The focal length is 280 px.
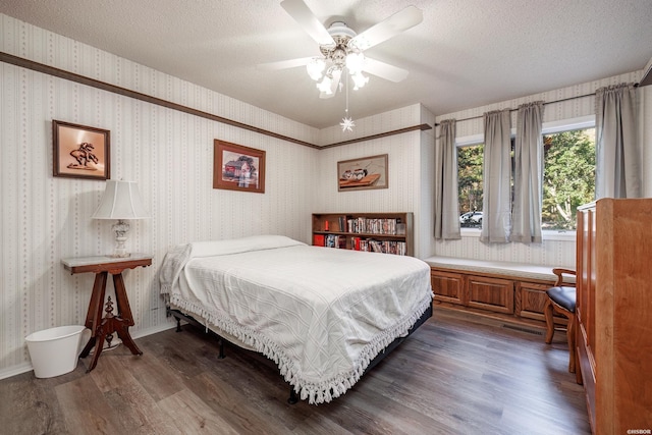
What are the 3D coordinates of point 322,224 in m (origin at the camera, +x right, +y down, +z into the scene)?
(-0.06, 0.12, 4.75)

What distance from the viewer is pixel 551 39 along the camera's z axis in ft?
7.68

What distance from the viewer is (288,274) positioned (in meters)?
2.00

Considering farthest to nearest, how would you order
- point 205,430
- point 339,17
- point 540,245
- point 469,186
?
point 469,186, point 540,245, point 339,17, point 205,430

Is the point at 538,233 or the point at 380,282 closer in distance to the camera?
the point at 380,282

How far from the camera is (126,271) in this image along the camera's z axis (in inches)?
107

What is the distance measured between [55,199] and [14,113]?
689 millimetres

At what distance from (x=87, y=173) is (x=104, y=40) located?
3.81 ft

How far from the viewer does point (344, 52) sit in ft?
6.94

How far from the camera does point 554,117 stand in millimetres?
3326

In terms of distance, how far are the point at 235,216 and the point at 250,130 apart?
1.20 meters

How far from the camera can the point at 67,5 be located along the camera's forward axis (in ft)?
6.52

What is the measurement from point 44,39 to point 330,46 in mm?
2337

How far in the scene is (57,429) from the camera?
5.07 feet

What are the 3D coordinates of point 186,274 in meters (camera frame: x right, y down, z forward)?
(-1.29, 0.53, 2.55)

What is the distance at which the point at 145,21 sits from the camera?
2.16 metres

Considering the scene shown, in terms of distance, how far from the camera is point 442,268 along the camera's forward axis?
3.57m

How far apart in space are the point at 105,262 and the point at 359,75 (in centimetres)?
246

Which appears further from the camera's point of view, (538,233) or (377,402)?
(538,233)

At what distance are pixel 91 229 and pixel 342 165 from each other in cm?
334

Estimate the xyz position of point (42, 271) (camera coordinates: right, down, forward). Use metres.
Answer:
(-2.31, 0.44, 2.25)

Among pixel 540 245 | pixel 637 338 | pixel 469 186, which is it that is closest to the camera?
pixel 637 338

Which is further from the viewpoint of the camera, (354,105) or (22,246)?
(354,105)
